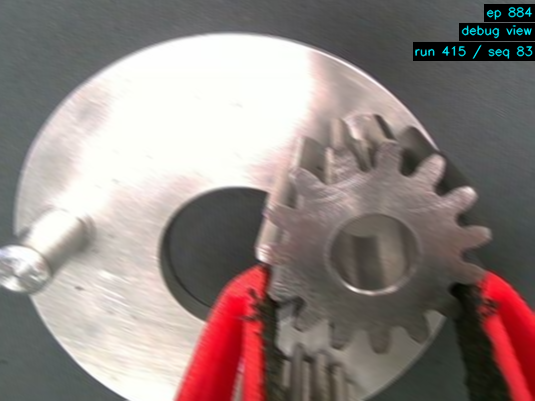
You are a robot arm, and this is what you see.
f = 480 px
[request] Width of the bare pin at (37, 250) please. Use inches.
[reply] A gripper closing on the bare pin at (37, 250) needs an opening of about 0.5 inches.
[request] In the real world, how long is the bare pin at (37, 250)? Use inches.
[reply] End to end, the bare pin at (37, 250) spans about 1.0 inches.
